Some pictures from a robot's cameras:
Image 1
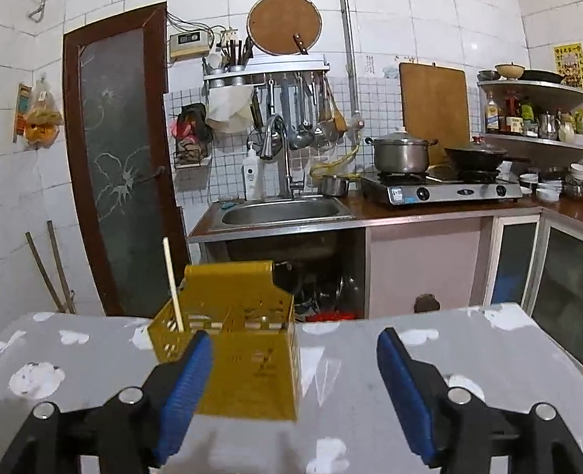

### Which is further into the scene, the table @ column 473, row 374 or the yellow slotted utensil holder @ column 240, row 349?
Given the table @ column 473, row 374 and the yellow slotted utensil holder @ column 240, row 349, the farther one from the lens is the table.

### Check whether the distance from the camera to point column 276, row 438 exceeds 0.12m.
yep

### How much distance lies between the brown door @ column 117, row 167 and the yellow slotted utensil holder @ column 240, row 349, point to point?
The yellow slotted utensil holder @ column 240, row 349 lies at a distance from the brown door @ column 117, row 167 of about 1.56m.

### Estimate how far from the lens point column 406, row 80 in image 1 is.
The depth of point column 406, row 80 in image 1 is 1.45m.

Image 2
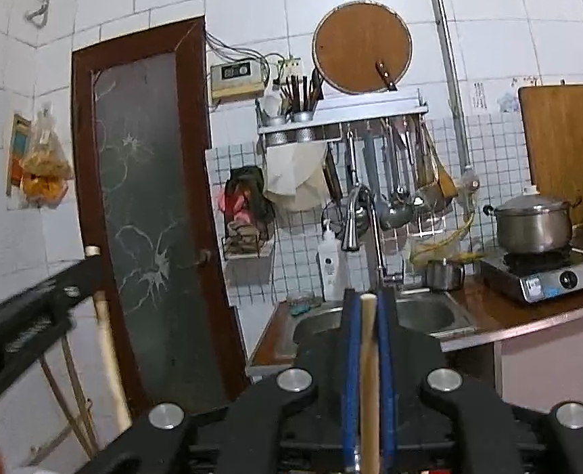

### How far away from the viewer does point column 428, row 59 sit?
The distance from the camera to point column 428, row 59 comes out to 1.38m.

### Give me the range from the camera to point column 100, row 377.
Point column 100, row 377 lies at roughly 1.70m from the camera.

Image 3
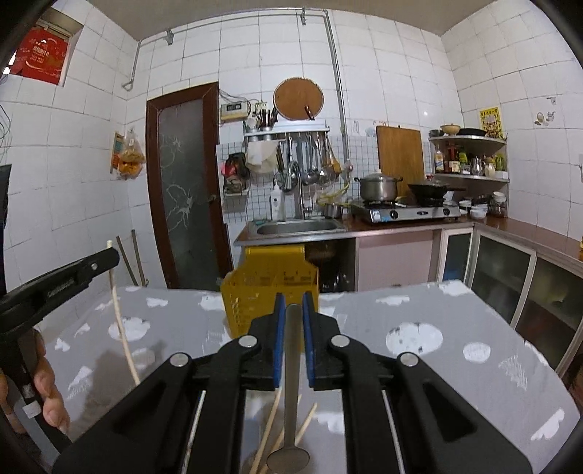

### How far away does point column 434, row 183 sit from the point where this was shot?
Seen from the camera, point column 434, row 183 lies at a depth of 1.22m.

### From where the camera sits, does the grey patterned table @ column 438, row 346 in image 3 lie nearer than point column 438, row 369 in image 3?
nope

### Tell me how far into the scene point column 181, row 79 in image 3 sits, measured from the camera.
The distance from the camera to point column 181, row 79 in image 3 is 1.30m.

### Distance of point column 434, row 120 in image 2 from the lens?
Relative to the camera, point column 434, row 120 in image 2 sits at a depth of 1.40m.

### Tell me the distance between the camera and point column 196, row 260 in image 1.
Seen from the camera, point column 196, row 260 in image 1 lies at a depth of 1.65m.

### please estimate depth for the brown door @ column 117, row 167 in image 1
The brown door @ column 117, row 167 in image 1 appears at a camera distance of 1.49m.

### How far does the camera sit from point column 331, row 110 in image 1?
From the lens, point column 331, row 110 in image 1 is about 1.44m away.

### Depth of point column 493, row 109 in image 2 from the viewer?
The distance between the lens and point column 493, row 109 in image 2 is 1.37m.

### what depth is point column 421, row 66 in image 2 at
From the lens, point column 421, row 66 in image 2 is about 1.39m away.

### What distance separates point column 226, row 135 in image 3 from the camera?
The distance between the lens and point column 226, row 135 in image 3 is 1.46m.

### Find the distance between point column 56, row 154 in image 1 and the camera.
The distance from the camera to point column 56, row 154 in image 1 comes out to 1.40m.

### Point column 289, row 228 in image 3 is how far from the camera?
The photo places point column 289, row 228 in image 3 at a depth of 1.34m.

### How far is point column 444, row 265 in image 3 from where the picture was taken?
From where the picture was taken, point column 444, row 265 in image 3 is about 1.19m away.

